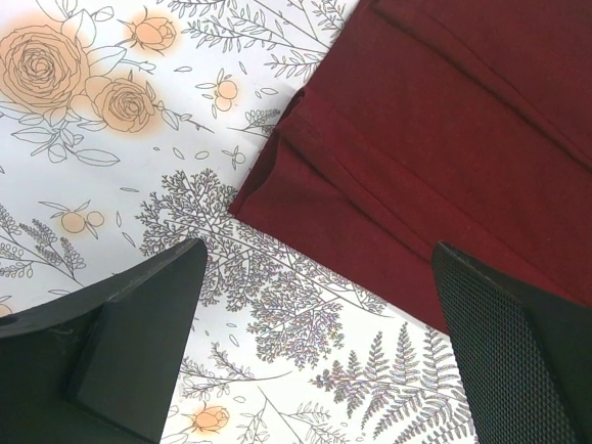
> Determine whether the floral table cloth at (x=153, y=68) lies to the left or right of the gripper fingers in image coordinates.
left
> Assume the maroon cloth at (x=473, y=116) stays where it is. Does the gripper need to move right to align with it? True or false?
true
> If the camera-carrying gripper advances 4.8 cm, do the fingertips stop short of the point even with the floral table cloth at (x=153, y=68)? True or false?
true
